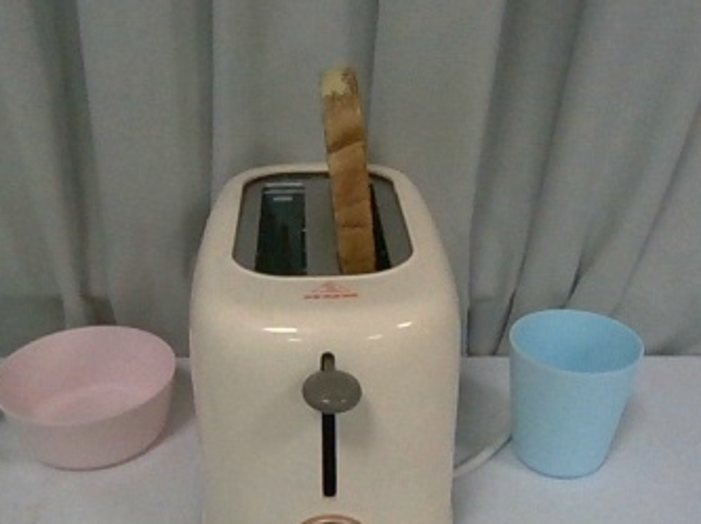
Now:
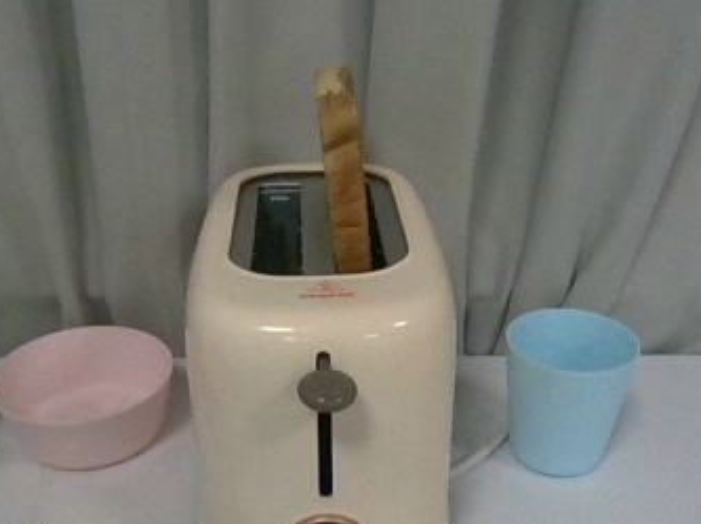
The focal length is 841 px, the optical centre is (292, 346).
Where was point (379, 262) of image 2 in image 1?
[383, 262]
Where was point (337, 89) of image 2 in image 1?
[342, 90]
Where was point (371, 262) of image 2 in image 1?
[375, 262]
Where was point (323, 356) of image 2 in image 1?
[327, 357]
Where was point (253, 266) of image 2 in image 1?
[257, 266]
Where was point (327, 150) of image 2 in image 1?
[331, 151]
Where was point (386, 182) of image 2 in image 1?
[390, 182]
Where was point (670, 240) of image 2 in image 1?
[673, 242]
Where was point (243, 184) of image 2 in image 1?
[246, 184]
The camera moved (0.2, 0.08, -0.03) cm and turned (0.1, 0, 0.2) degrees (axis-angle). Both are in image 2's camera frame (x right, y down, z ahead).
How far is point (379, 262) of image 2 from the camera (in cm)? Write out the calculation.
Same point in image 1: (383, 262)
Lens distortion: small
With the camera's turn undone = (383, 262) rotated by (-0.1, 0, -0.2) degrees = (383, 263)
Disparity in x = 383 − 379 = 4 px, too small to triangulate
Estimated depth ≈ 42.8 cm
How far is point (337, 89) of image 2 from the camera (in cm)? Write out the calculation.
Same point in image 1: (342, 90)
Lens distortion: small
With the camera's turn undone = (342, 90) rotated by (-0.1, 0, -0.2) degrees = (341, 91)
Disparity in x = 341 − 337 = 4 px, too small to triangulate
Estimated depth ≈ 40.3 cm
